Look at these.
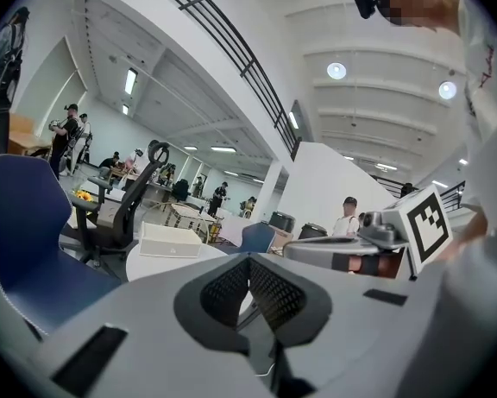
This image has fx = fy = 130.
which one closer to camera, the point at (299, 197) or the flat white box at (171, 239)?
the flat white box at (171, 239)

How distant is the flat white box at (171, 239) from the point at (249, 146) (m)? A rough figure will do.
roughly 3.8 meters

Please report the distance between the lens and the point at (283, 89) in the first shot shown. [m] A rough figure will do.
roughly 2.9 meters

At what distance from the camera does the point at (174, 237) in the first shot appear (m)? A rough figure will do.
roughly 0.5 meters

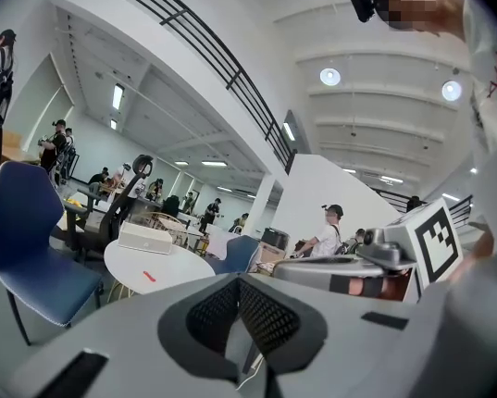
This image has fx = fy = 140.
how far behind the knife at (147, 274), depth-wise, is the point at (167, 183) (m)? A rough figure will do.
roughly 5.2 meters

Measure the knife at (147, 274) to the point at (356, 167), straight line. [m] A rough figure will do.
roughly 8.7 meters

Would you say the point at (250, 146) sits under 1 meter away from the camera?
nope

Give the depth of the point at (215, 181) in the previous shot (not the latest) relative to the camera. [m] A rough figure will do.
roughly 5.9 meters

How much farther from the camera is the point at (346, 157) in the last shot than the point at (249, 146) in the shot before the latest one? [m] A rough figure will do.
2.7 meters

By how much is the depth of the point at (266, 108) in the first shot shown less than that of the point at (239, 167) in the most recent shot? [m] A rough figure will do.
2.1 meters

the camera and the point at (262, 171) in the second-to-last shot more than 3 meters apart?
yep

